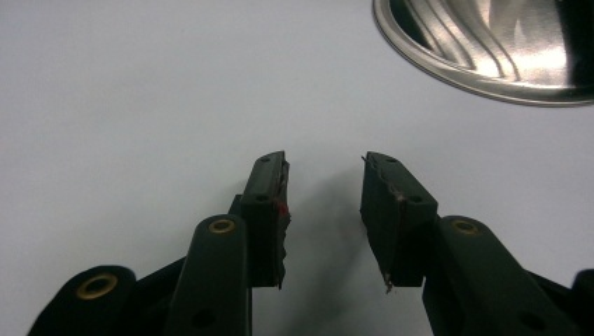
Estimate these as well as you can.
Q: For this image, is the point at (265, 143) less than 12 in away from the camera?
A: yes
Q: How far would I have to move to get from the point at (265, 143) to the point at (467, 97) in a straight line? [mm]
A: 96 mm
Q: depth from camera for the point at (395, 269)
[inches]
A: 2.7 in
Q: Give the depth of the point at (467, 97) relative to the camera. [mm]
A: 141 mm
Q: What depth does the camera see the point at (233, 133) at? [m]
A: 0.137 m
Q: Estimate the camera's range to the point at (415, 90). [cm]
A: 14.5 cm
